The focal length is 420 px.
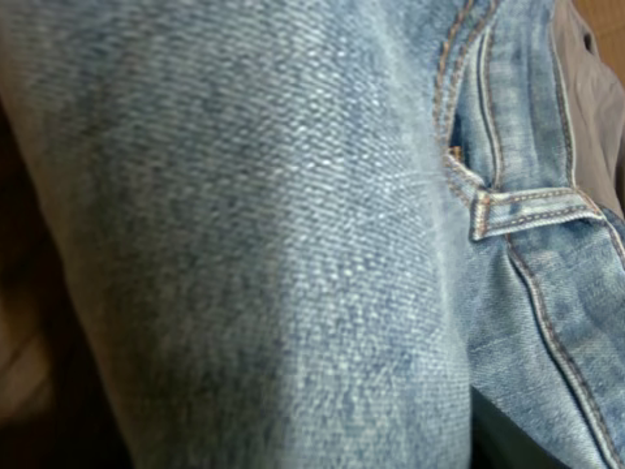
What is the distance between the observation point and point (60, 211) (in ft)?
0.230

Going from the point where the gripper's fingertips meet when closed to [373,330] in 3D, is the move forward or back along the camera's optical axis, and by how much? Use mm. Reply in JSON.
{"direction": "back", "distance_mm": 29}

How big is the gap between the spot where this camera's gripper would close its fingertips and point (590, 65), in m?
0.418

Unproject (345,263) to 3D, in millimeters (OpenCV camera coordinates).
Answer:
(5, 5, 65)

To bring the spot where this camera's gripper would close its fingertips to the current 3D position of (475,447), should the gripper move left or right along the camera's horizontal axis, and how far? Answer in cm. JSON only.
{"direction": "right", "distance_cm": 1.9}

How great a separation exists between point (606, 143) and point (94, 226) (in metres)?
0.451

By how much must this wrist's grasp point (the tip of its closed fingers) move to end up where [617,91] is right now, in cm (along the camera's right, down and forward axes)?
(30.3, -17.9, 30.8)

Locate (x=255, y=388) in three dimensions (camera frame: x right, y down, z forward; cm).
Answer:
(-0.8, 2.2, 6.2)

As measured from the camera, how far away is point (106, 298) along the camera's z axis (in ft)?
0.222

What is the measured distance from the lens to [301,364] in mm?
62

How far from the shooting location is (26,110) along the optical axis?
0.068 m

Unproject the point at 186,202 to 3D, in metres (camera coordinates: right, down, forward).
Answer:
(-0.018, -0.005, 0.062)

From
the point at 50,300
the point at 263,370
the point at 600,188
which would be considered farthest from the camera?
the point at 600,188

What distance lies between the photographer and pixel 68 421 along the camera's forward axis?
0.273 feet

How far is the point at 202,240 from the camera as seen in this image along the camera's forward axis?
6.2 centimetres

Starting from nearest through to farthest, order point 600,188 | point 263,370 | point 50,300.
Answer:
point 263,370, point 50,300, point 600,188

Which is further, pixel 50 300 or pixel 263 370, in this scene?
pixel 50 300

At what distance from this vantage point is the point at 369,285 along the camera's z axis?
0.066 meters

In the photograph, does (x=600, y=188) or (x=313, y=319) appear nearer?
(x=313, y=319)

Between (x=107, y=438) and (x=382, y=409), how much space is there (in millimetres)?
58

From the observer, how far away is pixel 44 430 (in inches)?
3.17

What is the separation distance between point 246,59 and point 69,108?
0.027 m

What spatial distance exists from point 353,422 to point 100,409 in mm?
54

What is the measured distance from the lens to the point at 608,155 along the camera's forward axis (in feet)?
1.254
